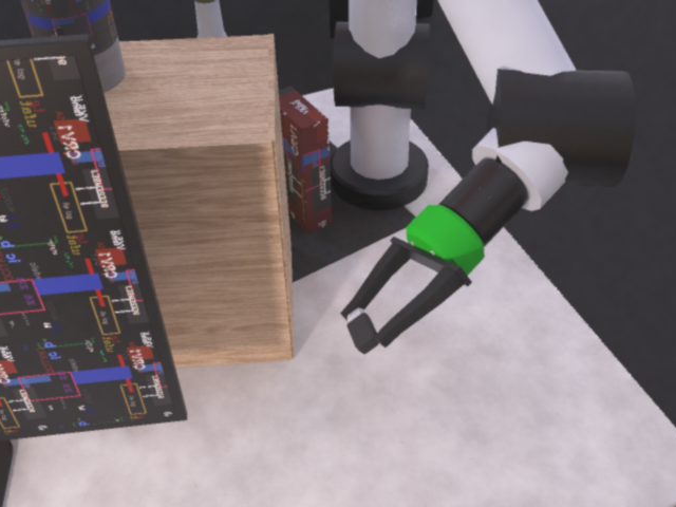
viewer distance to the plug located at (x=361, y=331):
688 millimeters
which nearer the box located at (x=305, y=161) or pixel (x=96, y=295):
pixel (x=96, y=295)
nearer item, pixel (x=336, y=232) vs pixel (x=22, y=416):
pixel (x=22, y=416)
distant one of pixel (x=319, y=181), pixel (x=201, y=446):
pixel (x=319, y=181)
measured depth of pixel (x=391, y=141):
1053 millimeters
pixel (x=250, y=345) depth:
893 millimeters
